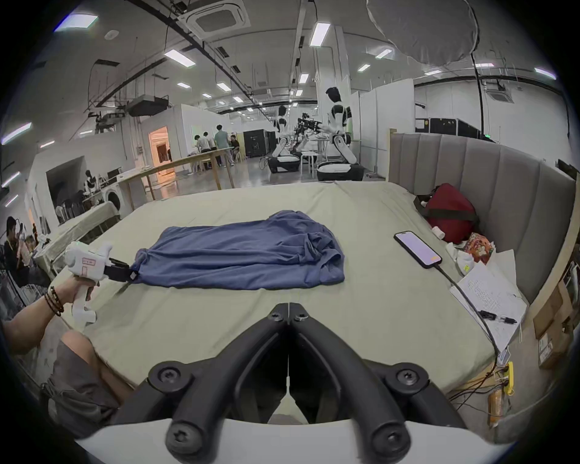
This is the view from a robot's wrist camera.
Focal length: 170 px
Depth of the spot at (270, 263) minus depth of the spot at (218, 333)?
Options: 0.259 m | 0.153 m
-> 0.153 m
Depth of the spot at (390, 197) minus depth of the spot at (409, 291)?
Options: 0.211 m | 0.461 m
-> 0.461 m
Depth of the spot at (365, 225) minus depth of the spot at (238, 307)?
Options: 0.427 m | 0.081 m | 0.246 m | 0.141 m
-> 0.246 m
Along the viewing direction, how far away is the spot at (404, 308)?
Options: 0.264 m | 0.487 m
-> 0.264 m
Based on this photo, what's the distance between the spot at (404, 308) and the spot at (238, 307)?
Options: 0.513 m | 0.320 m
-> 0.320 m
